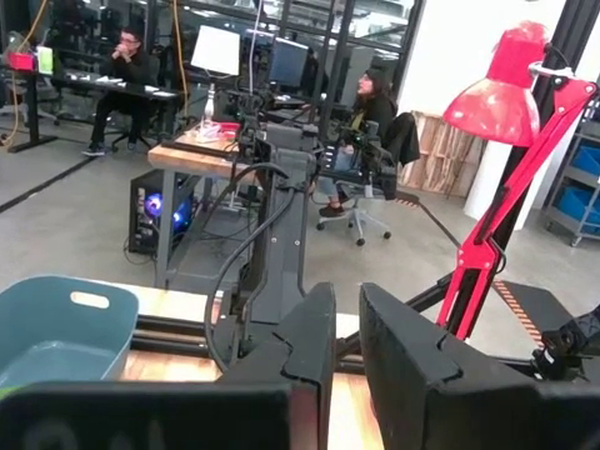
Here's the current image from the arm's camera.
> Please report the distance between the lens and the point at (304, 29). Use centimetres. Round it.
371 cm
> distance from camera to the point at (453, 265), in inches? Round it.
119 in
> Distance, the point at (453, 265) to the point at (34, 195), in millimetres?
3146 mm
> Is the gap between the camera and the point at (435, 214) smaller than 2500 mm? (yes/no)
no
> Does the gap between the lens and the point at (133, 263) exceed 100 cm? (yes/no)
yes
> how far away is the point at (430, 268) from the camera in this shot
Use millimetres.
2935 mm
